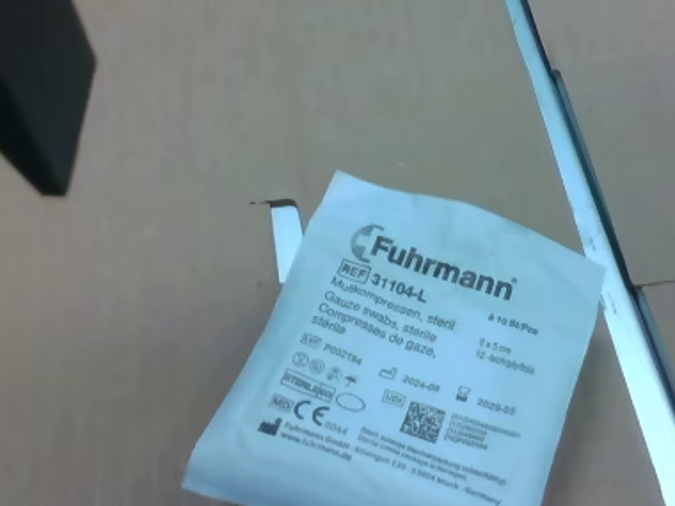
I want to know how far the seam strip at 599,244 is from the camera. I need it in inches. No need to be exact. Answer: approximately 12 inches
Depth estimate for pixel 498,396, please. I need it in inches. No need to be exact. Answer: approximately 10 inches
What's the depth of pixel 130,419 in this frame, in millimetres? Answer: approximately 275 millimetres
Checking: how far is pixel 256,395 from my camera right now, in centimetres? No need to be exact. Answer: approximately 25 centimetres
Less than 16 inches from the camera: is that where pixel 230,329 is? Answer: yes
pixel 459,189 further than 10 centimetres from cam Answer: yes
